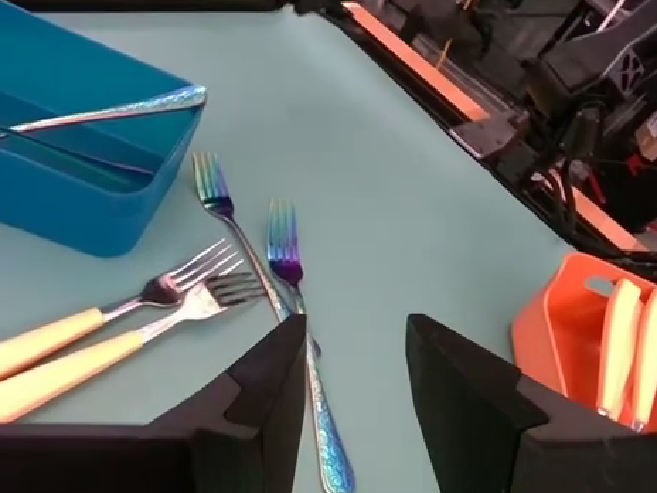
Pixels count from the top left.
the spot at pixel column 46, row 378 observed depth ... 21.3 centimetres
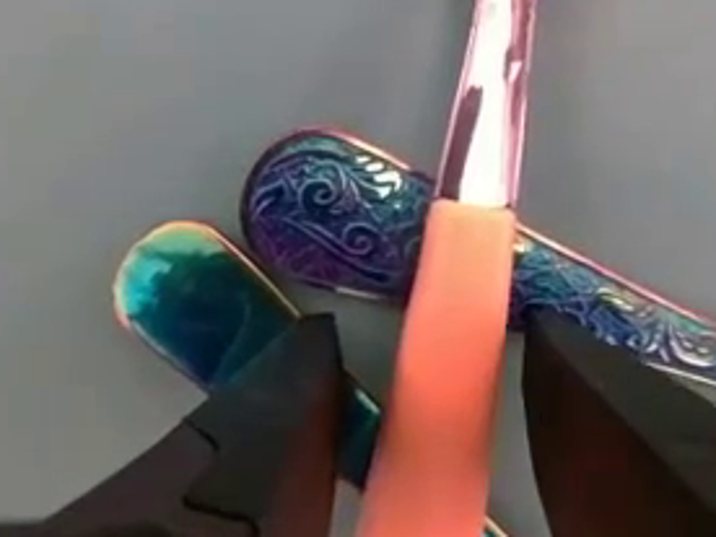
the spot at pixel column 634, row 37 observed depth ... 11.0 centimetres
